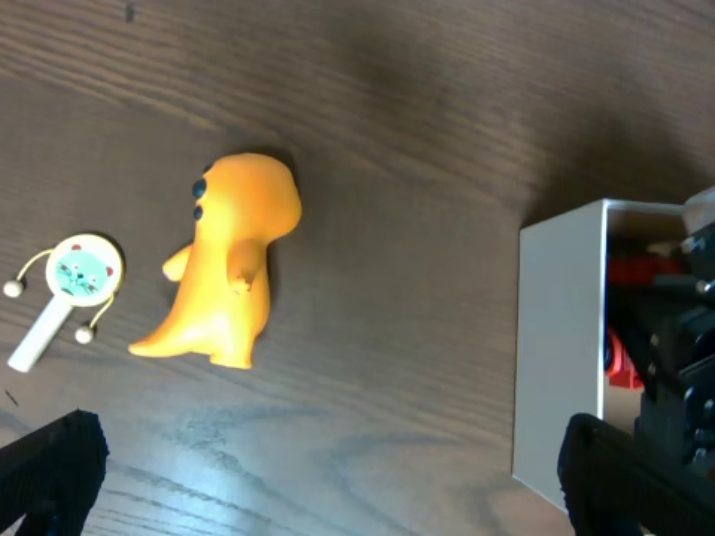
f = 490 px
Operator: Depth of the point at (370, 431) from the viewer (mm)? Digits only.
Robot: 351
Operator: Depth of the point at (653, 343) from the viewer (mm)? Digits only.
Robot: 252
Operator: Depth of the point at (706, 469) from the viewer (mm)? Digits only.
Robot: 235
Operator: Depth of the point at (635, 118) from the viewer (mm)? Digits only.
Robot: 410
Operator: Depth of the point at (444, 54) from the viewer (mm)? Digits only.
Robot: 389
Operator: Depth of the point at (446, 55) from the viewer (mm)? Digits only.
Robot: 389
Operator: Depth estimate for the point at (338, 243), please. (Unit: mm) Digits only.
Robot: 361
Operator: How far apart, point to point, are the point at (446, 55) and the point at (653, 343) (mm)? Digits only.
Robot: 260
